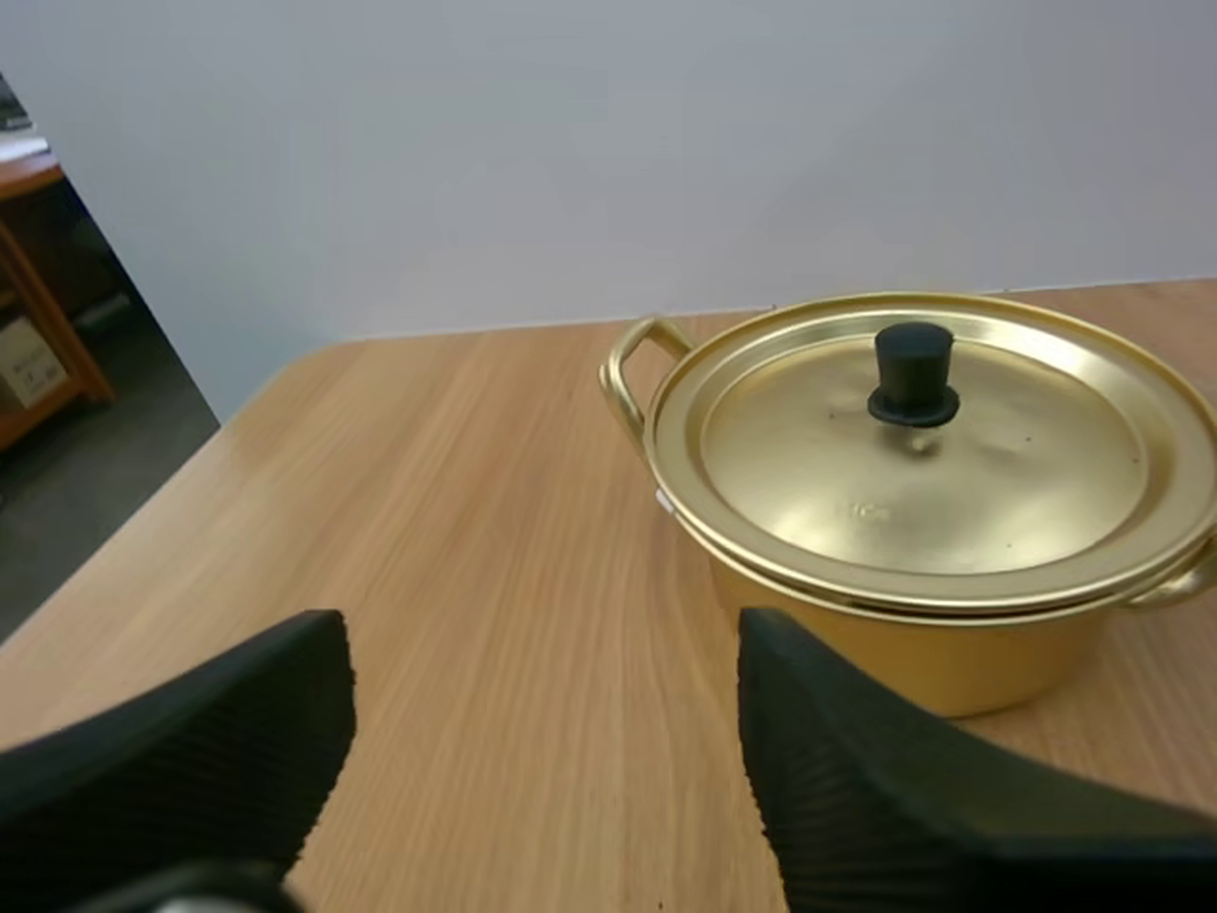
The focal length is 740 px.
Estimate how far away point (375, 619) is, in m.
0.298
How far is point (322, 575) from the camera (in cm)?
32.4
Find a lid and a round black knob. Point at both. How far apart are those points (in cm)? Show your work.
Lid: at (999, 457), depth ≈ 21.3 cm
Round black knob: at (915, 398), depth ≈ 22.4 cm
Difference across the image ≈ 2.7 cm
Depth difference = 22.4 - 21.3 = 1.1 cm
Distance = √(difference across the image² + depth difference²) = √(2.7² + 1.1²) = 2.9 cm
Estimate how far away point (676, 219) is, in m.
0.450
